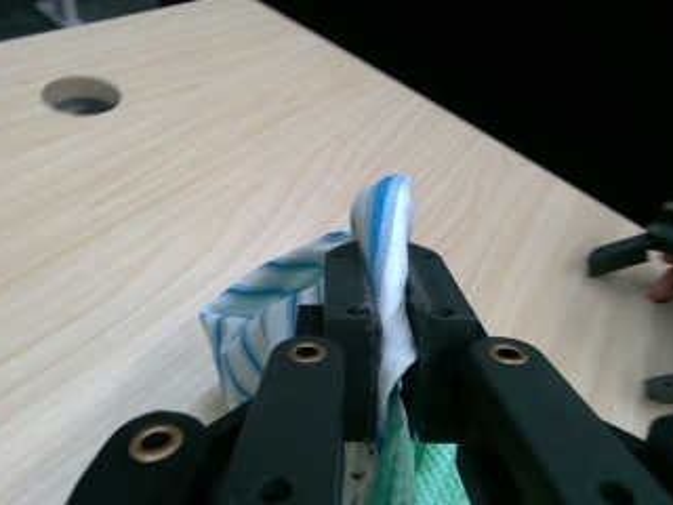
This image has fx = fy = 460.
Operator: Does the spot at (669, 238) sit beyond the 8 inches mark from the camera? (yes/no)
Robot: Yes.
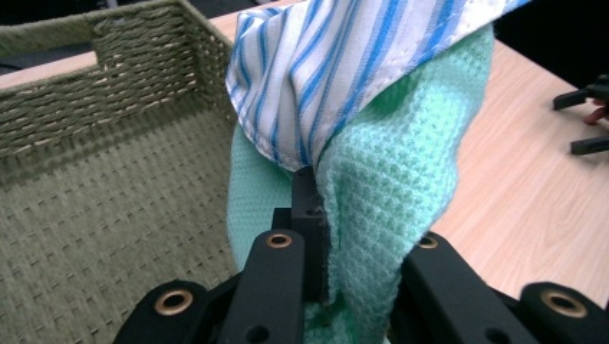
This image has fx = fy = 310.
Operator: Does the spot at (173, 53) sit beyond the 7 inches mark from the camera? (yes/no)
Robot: Yes.
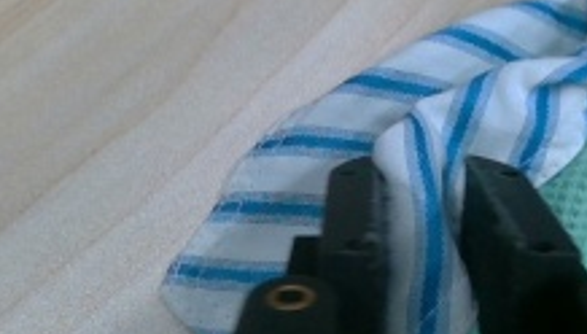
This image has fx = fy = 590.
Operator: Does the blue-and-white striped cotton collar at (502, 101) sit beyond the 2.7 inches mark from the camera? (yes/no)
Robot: Yes.
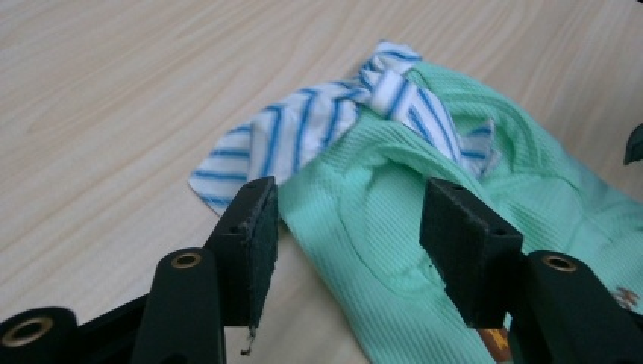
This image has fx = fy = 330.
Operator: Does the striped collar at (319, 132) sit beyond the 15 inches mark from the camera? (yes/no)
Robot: No.
